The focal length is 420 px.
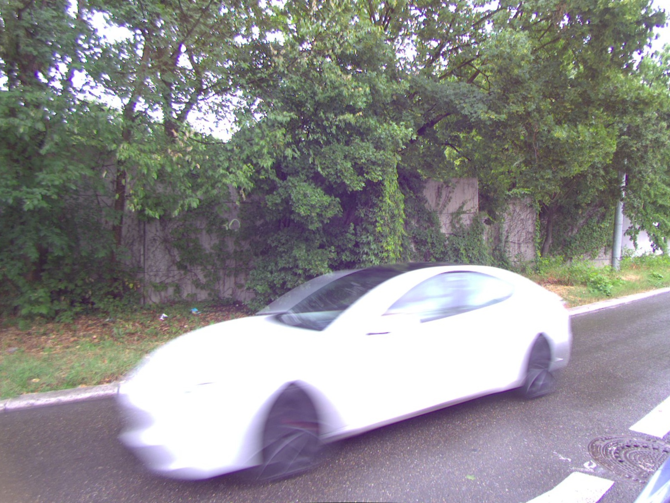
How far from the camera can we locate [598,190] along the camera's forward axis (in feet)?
59.0

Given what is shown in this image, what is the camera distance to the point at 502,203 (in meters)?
13.2

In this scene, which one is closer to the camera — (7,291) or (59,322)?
(59,322)

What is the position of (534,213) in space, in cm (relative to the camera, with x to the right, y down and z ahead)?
(899, -165, 1827)

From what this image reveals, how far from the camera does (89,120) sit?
4.99 metres

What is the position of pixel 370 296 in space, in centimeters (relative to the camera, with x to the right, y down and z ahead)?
(45, 54, 521)

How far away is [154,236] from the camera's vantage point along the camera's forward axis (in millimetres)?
8907

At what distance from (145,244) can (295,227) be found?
3.16 metres

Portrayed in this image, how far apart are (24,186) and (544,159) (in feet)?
37.9

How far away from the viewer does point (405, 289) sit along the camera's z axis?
3676 mm

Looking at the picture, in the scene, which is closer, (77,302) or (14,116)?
(14,116)

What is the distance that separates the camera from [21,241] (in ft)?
20.6

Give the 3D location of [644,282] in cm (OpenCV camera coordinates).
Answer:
(1066, 101, 1386)

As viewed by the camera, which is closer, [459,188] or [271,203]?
[271,203]

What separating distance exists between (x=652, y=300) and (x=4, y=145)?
14.8 meters

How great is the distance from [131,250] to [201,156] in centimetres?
353

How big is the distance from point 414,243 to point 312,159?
222 inches

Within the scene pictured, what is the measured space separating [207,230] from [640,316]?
32.6 feet

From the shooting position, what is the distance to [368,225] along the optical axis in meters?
7.93

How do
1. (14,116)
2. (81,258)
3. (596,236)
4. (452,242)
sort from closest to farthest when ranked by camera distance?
(14,116), (81,258), (452,242), (596,236)

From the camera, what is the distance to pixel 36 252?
22.9 ft

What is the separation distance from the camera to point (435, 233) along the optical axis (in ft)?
37.3

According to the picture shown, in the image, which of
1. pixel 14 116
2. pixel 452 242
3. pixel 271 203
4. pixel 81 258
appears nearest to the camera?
pixel 14 116
